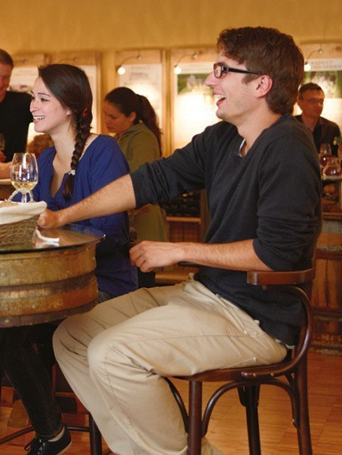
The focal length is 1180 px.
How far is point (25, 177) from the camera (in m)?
3.41
